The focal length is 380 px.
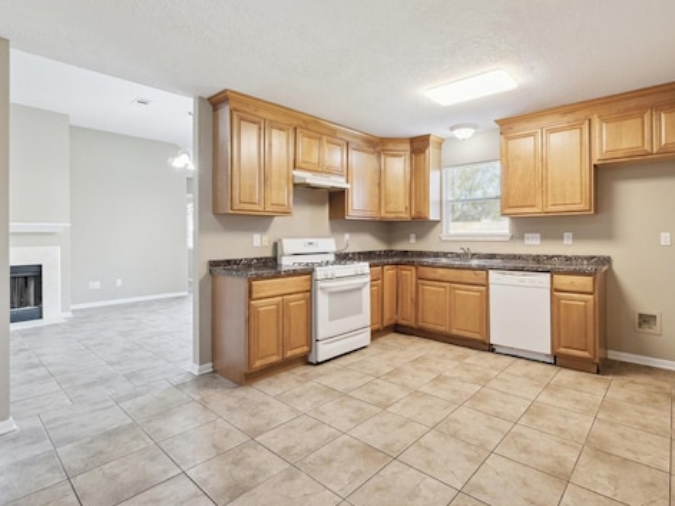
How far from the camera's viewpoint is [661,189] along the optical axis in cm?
313

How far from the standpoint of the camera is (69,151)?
6.15m

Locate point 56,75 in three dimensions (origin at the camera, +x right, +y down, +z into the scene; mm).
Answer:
(-2896, -1873, 4225)

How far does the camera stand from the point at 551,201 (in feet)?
11.7

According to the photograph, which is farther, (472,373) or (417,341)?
(417,341)

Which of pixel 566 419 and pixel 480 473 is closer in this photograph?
pixel 480 473

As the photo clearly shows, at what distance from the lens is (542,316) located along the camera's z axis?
11.2ft

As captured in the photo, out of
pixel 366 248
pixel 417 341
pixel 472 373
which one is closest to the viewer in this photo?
pixel 472 373

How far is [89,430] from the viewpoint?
2.70 metres

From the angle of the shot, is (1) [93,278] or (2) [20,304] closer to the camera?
(2) [20,304]

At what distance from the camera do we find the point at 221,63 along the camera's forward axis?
2876 millimetres

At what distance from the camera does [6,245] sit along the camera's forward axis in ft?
8.92

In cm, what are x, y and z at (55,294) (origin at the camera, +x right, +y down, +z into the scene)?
(-399, 57, 597)

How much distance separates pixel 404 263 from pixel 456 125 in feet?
5.75

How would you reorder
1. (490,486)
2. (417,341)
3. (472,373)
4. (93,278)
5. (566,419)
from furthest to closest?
(93,278) → (417,341) → (472,373) → (566,419) → (490,486)

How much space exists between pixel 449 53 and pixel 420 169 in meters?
2.38

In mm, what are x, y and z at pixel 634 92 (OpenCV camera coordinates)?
(2632, -1423, 2973)

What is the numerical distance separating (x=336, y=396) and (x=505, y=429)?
4.13ft

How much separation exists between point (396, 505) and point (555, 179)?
10.6 feet

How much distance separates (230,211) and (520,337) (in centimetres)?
304

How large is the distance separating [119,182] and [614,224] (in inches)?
293

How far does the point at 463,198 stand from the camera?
15.6 feet

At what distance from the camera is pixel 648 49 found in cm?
230
